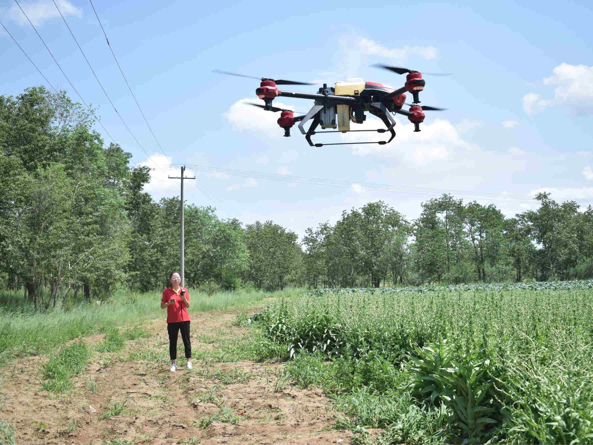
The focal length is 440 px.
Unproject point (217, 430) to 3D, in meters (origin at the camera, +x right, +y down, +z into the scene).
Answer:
(-1.01, 2.65, 5.61)

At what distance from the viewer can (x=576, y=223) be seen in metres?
50.0

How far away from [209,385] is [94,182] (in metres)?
21.9

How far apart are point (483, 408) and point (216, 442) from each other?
10.1ft

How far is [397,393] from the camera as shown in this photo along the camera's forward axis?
20.0 feet

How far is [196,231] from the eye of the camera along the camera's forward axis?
44486 millimetres

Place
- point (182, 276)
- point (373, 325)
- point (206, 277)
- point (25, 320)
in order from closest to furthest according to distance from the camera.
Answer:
point (373, 325)
point (25, 320)
point (182, 276)
point (206, 277)

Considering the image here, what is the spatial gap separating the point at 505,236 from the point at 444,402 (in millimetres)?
53879

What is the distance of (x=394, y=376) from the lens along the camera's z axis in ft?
21.9

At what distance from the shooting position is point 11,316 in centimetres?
1540

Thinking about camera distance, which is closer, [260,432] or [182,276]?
[260,432]

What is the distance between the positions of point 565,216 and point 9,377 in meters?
54.1

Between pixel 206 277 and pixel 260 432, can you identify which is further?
pixel 206 277

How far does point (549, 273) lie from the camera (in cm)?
4860

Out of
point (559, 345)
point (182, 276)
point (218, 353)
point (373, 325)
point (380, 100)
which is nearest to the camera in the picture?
point (559, 345)

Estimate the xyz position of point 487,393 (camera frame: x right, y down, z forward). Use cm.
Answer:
(218, 195, 496)

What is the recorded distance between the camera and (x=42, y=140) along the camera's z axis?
25.7m

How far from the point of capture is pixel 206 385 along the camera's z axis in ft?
25.1

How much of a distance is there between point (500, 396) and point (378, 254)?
38.1 metres

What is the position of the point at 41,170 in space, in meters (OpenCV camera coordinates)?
(-11.18, -2.26, 19.47)

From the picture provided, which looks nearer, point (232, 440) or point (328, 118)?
point (232, 440)

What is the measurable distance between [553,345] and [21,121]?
2867cm

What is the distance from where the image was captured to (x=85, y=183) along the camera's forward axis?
21.5 meters
